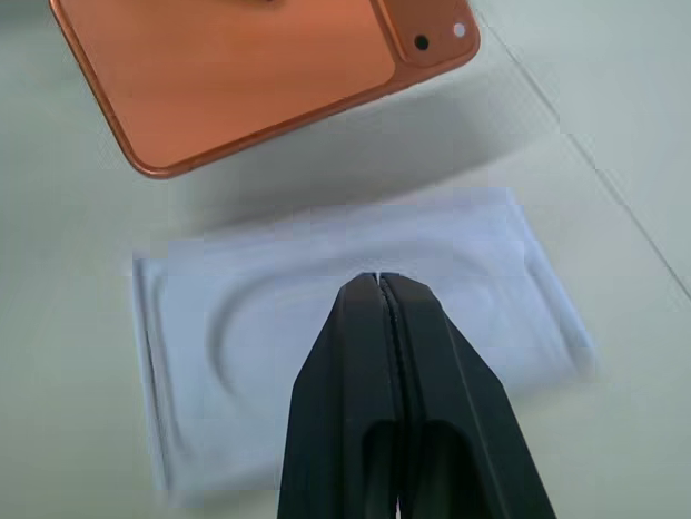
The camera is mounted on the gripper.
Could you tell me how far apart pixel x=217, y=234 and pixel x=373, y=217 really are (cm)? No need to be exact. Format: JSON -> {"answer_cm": 8}
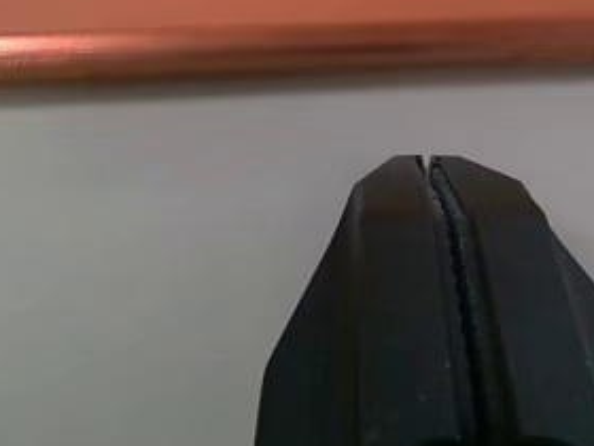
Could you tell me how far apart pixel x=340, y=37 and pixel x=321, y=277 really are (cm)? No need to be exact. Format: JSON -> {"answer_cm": 4}
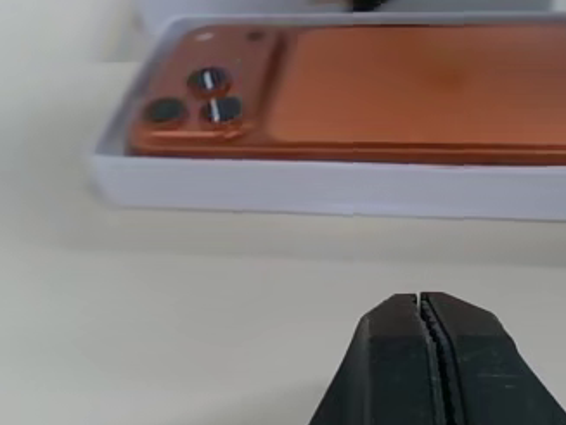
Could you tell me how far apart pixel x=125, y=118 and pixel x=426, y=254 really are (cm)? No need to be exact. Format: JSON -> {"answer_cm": 12}
